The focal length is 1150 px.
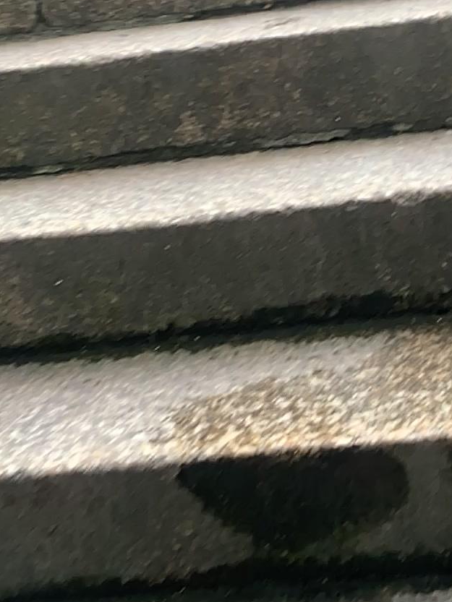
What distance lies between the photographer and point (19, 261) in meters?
1.55

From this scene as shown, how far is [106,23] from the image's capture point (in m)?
2.00

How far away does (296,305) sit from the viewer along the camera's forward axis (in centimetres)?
152

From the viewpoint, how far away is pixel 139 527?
51.0 inches

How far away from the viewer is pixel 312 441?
47.9 inches

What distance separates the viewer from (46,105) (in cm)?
179

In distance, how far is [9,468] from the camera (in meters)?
1.30

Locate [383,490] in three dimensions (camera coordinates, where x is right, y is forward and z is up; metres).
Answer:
(0.17, 1.22, -0.20)

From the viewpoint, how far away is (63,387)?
1.46 meters

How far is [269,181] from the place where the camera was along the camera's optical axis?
158 cm
